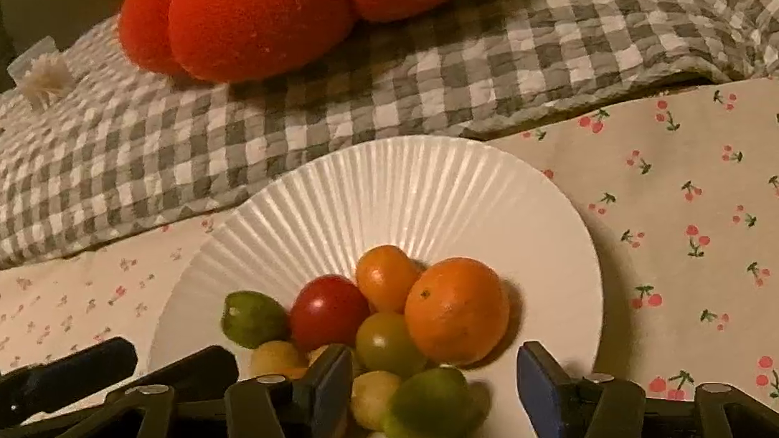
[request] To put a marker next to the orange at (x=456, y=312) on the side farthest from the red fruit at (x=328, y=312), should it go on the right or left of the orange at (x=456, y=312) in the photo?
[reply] right
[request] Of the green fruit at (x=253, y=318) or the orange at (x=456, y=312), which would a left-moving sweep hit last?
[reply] the green fruit
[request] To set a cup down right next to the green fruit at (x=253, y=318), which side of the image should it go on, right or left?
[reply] left
